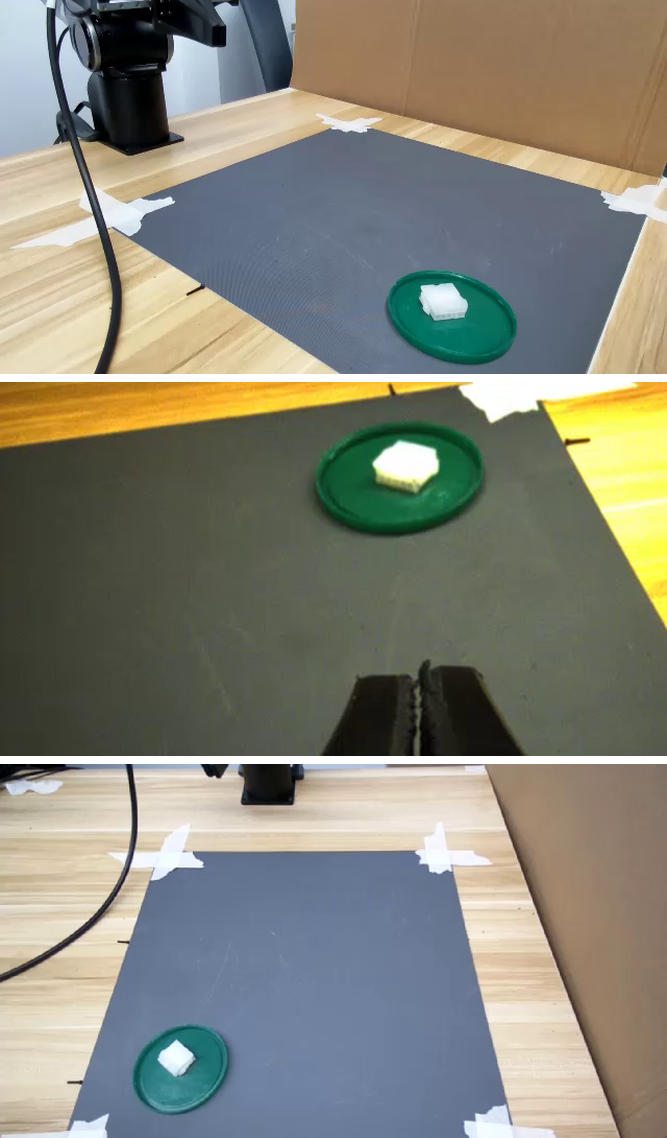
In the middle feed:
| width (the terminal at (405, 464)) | 27 mm |
